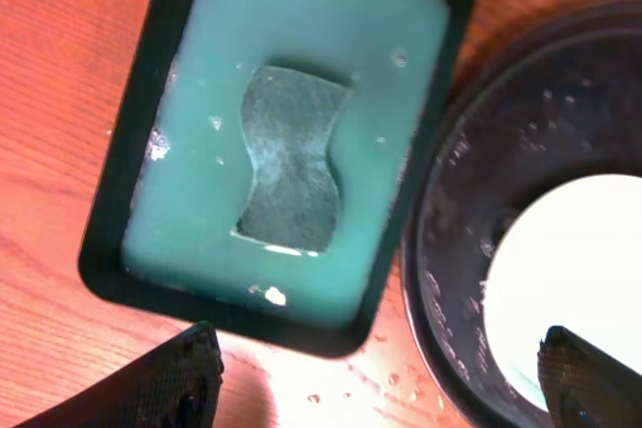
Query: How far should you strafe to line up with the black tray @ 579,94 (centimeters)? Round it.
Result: Roughly 15 centimeters right.
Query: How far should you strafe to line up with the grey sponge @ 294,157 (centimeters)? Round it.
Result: Roughly 6 centimeters left.
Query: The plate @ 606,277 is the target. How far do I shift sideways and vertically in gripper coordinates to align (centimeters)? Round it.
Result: Move the gripper 18 centimeters right and 12 centimeters down.
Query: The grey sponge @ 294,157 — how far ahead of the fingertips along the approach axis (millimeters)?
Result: Looks like 193 millimeters.
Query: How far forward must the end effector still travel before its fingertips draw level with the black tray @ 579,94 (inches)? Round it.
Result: About 9 inches, forward only.
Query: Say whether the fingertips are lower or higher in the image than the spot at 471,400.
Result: The fingertips are higher in the image.
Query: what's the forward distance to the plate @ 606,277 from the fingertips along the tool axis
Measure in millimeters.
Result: Something like 192 millimeters.
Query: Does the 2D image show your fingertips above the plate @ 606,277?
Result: No.
